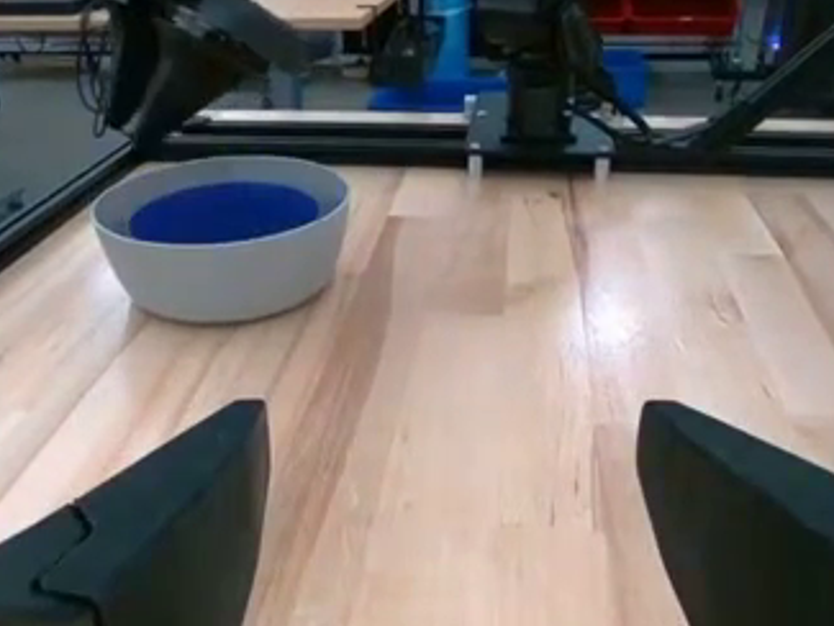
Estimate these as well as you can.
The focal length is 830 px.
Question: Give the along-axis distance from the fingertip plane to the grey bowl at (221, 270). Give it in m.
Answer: 0.356 meters.

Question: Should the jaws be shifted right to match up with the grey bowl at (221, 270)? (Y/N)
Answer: N.

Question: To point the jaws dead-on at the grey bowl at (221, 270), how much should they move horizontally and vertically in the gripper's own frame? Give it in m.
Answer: Left by 0.104 meters, down by 0.091 meters.

